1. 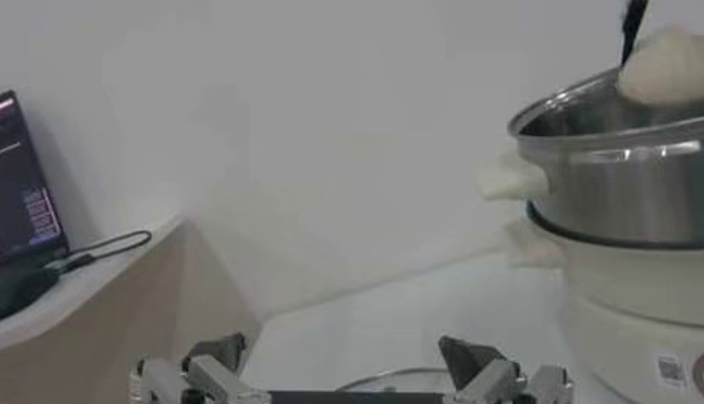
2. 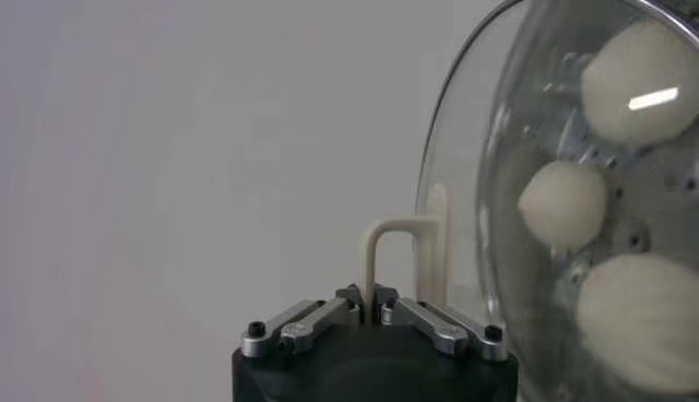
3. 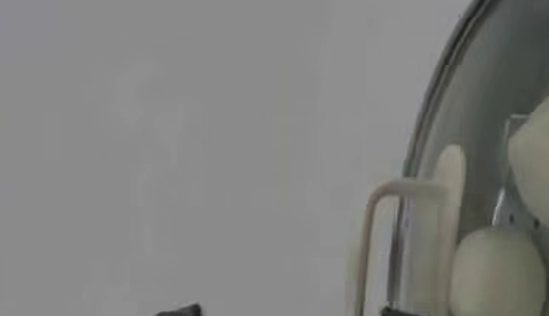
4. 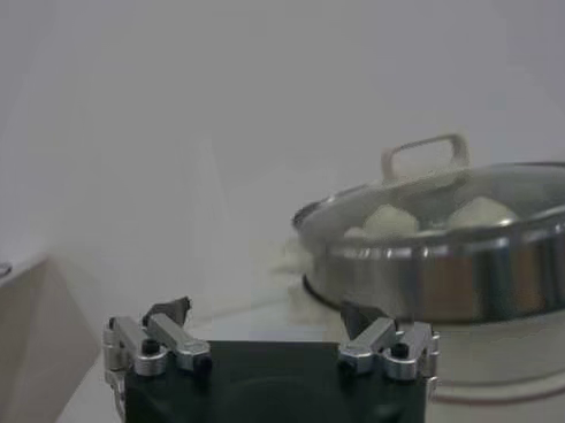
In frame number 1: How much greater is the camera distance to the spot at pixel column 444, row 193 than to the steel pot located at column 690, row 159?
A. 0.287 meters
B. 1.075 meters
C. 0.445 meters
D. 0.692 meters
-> C
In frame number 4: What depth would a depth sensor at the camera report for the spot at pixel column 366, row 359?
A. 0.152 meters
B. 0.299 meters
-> A
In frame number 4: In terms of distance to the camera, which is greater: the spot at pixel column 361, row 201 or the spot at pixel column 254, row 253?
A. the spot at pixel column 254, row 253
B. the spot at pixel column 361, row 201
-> A
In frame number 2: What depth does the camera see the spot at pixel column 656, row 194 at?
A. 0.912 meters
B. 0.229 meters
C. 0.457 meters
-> B
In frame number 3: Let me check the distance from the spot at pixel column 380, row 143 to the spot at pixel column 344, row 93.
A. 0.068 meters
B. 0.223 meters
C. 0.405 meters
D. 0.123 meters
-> A
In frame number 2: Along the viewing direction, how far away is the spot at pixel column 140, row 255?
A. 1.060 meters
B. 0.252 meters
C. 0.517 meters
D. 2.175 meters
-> C
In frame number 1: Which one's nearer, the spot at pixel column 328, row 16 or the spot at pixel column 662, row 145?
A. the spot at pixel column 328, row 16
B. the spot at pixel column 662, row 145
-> B
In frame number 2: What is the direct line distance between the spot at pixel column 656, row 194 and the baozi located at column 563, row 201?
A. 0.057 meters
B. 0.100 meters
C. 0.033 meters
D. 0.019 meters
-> A
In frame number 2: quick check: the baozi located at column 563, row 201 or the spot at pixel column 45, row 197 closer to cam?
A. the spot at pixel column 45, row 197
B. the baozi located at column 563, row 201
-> B
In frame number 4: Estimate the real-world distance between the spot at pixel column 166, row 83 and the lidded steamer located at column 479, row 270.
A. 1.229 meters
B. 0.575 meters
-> B
